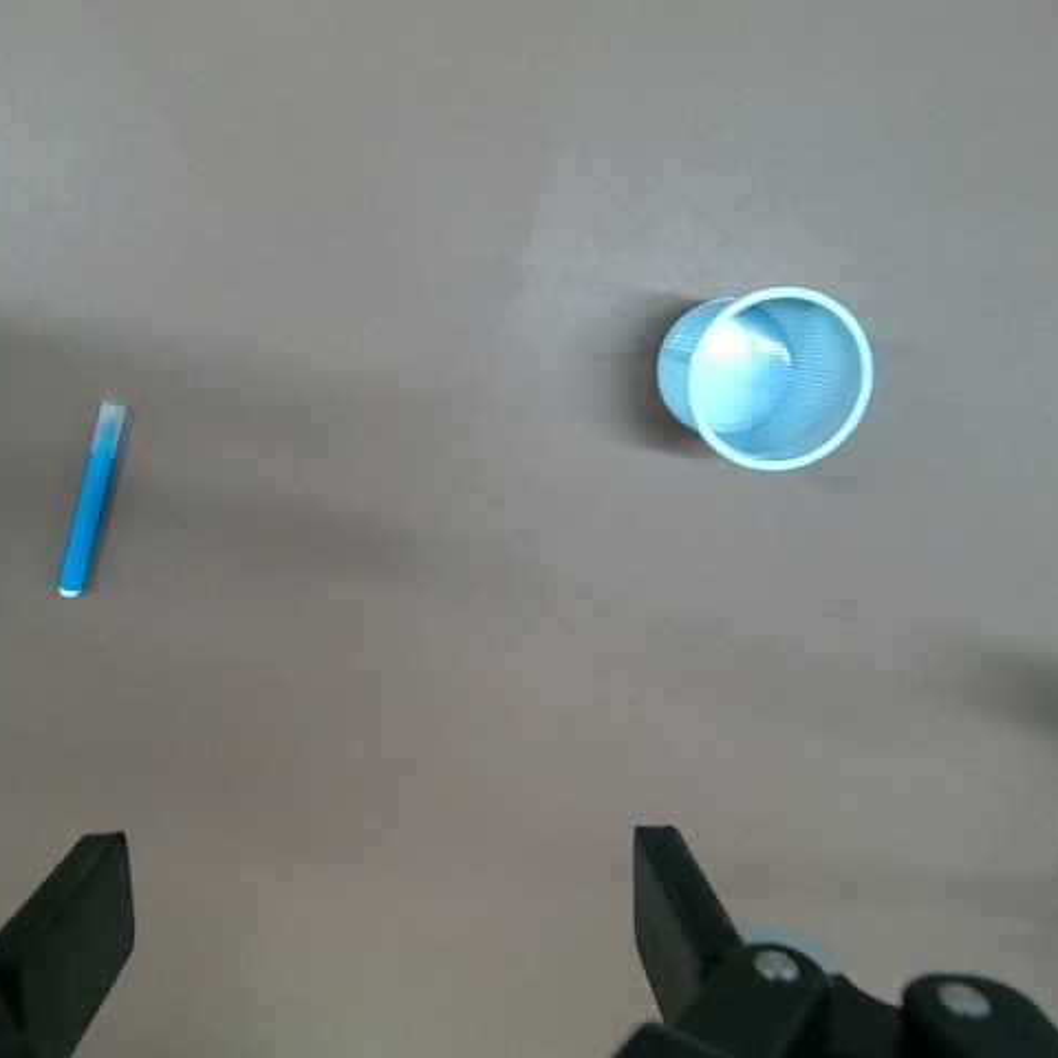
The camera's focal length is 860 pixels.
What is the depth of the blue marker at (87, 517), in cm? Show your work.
Physical size ~ 12.9 cm
Edges: (69, 595), (115, 404)
Size in the image = sqrt((115 - 69)**2 + (595 - 404)**2) = 196 px
Distance from the camera = focal length * physical size / size in the image = 860 * 12.9 / 196 = 56.6 cm
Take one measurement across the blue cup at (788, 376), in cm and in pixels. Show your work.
Physical size ~ 10.1 cm
Edges: (667, 402), (872, 359)
Size in the image = sqrt((872 - 667)**2 + (402 - 359)**2) = 209 px
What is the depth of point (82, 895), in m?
0.128
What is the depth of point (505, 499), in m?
0.535
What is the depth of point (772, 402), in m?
0.504
